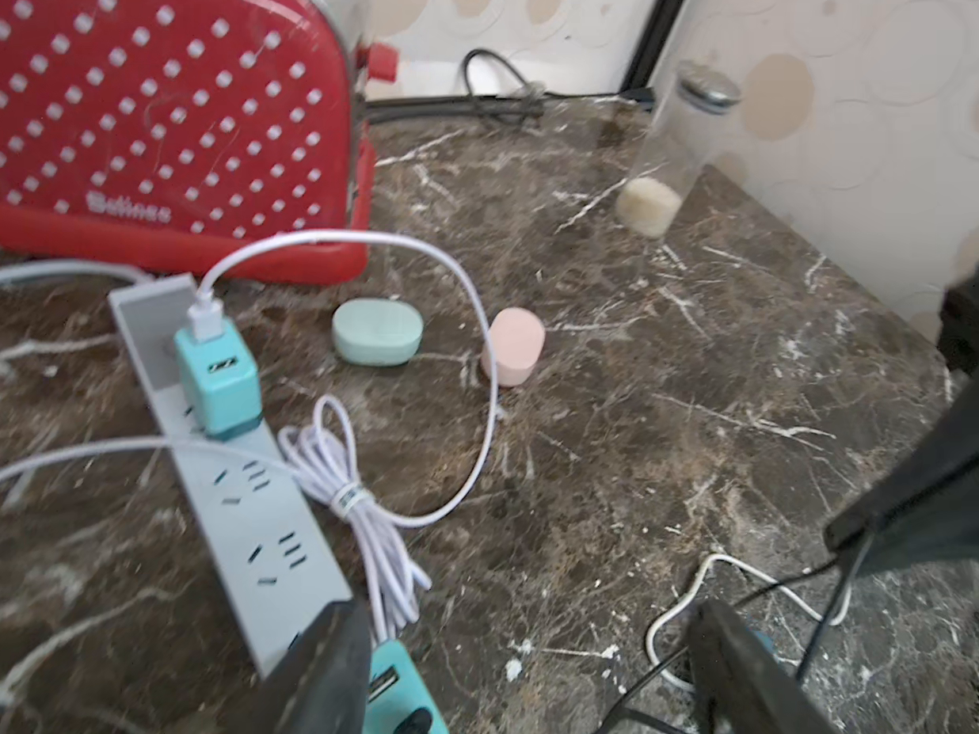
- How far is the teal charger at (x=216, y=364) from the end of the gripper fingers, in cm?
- Roughly 21.4 cm.
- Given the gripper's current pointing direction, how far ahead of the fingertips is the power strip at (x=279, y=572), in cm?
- Roughly 10.7 cm.
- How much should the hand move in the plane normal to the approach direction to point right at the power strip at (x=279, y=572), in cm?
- Left 11.1 cm / down 11.5 cm.
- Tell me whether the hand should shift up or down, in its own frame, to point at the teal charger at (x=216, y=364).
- Down.
